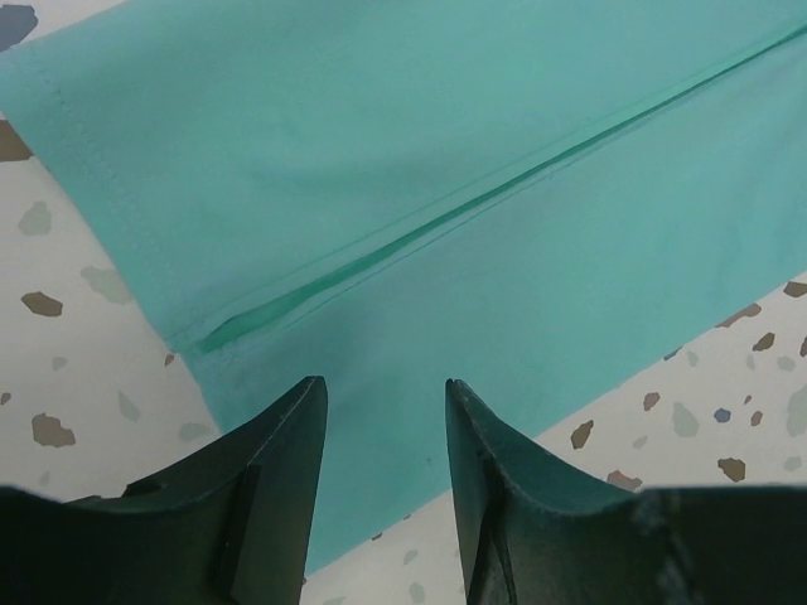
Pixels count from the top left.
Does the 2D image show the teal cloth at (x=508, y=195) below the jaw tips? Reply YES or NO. NO.
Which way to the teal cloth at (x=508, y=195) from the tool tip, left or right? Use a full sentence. With respect to the fingers, the teal cloth is located on the right.
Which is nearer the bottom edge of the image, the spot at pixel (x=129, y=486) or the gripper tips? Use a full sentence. The spot at pixel (x=129, y=486) is closer to the bottom edge than the gripper tips.
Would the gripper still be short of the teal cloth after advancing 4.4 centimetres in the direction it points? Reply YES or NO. YES.
